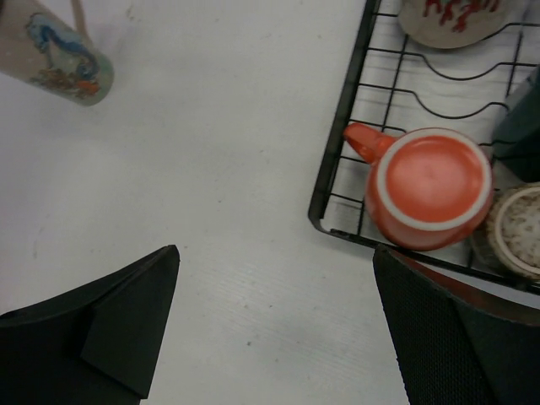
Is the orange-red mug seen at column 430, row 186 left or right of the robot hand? Right.
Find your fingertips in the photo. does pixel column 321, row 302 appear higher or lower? Lower.
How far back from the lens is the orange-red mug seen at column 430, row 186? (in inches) 7.1 in.
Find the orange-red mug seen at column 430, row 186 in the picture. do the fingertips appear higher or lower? Lower.
